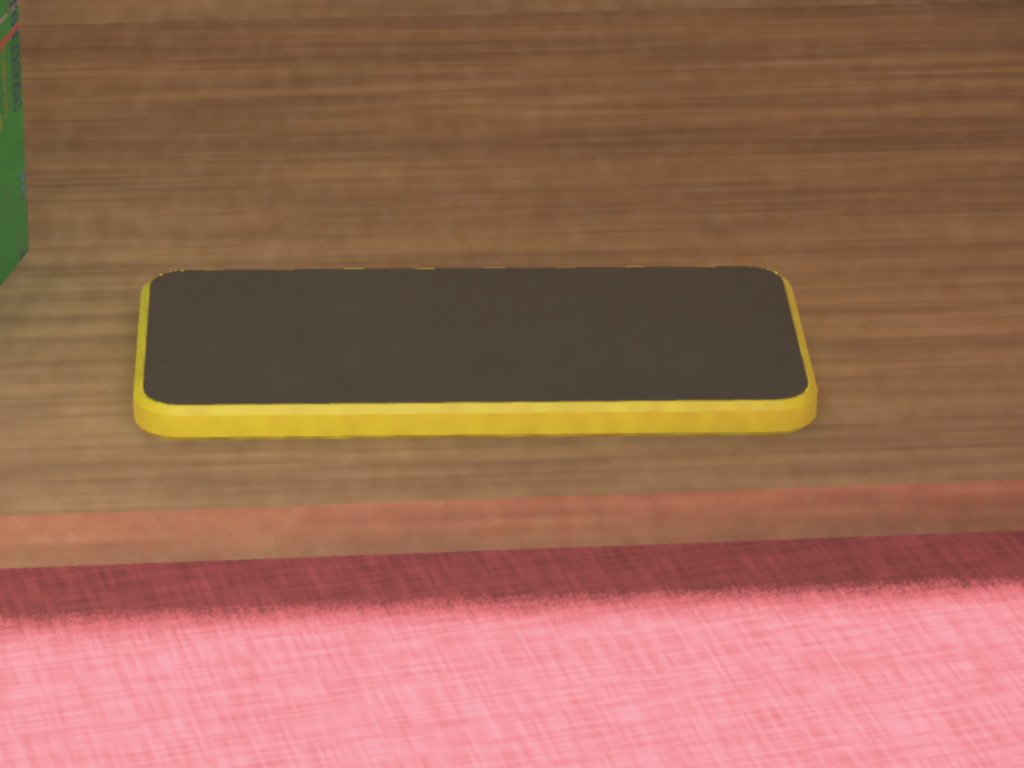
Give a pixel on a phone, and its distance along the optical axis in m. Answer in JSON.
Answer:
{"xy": [471, 353], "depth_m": 0.888}

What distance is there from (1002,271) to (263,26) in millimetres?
227

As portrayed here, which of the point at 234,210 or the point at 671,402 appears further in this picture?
the point at 234,210

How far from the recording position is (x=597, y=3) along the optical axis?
1.087m

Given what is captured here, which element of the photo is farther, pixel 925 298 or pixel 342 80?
pixel 342 80

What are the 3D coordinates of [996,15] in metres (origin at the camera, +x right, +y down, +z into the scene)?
(0.127, -0.097, 1.090)

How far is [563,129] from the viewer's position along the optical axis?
1.018 metres

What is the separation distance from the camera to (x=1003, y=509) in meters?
0.860

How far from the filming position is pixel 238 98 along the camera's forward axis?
3.387ft

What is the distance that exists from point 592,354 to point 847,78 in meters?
0.189

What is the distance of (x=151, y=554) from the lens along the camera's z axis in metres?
0.845

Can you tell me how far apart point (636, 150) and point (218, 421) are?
0.594ft

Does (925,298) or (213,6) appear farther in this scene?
(213,6)

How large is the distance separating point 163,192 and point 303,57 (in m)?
0.090

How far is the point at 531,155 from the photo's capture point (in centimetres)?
100.3

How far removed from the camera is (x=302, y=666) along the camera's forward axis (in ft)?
2.656

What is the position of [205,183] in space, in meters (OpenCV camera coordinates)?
(-0.073, -0.048, 0.986)

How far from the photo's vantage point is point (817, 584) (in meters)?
0.842
